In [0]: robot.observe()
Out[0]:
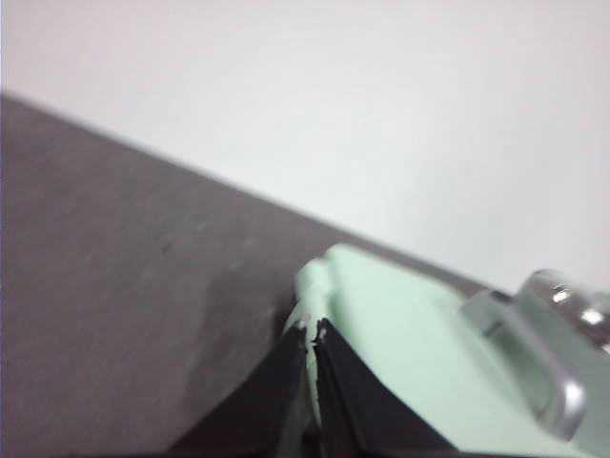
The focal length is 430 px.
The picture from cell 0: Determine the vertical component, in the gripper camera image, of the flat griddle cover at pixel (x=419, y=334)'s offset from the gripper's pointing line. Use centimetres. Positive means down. 12.6
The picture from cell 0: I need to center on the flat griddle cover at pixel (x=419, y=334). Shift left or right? right
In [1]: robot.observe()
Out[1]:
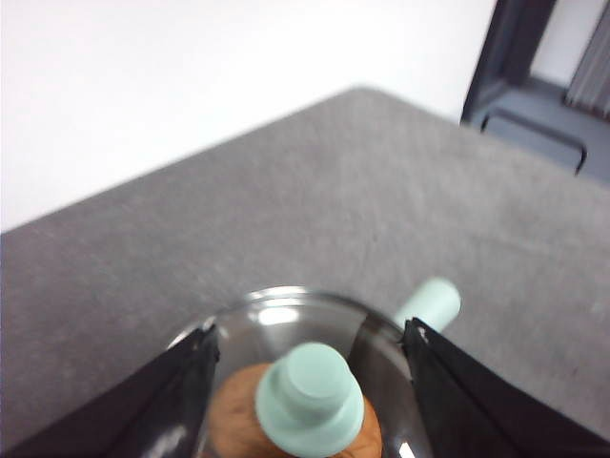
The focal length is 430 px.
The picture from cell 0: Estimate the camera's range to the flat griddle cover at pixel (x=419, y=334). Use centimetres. 34.1
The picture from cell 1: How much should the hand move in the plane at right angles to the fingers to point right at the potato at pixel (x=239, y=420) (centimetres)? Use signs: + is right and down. (-3.8, 9.6)
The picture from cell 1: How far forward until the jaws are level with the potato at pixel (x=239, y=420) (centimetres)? 6.7
